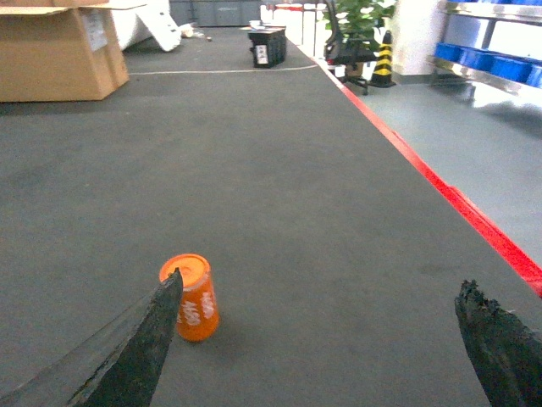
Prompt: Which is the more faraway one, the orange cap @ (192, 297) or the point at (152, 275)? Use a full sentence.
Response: Ranking the orange cap @ (192, 297) and the point at (152, 275) by depth, the farther comes out as the point at (152, 275).

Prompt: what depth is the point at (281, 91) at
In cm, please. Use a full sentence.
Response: In camera coordinates, the point at (281, 91) has a depth of 112.0 centimeters.

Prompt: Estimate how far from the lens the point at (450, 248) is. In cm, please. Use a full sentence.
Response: The camera is separated from the point at (450, 248) by 46.8 centimeters.

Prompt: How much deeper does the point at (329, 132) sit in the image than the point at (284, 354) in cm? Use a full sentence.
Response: The front-to-back separation from the point at (284, 354) back to the point at (329, 132) is 49.3 centimeters.

